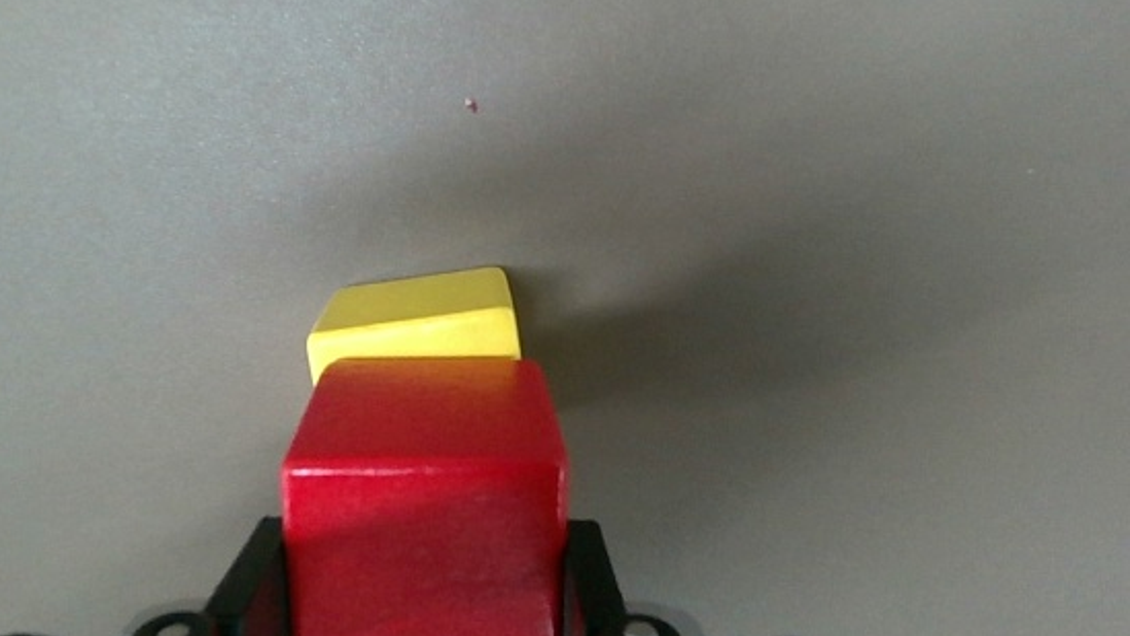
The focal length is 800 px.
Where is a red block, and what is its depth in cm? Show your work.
Position in the image: (425, 519)
Edge pixels: (282, 528), (566, 524)
Span in pixels = √((566 - 282)² + (528 - 524)²) = 284 px
Physical span ≈ 5.1 cm
Depth = focal length · physical span / span in pixels = 800 · 5.1 / 284 = 14.4 cm
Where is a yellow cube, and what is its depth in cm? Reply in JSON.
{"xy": [416, 318], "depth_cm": 19.3}
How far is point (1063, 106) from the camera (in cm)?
22.5
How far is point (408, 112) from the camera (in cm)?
22.0
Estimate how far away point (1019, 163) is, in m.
0.229
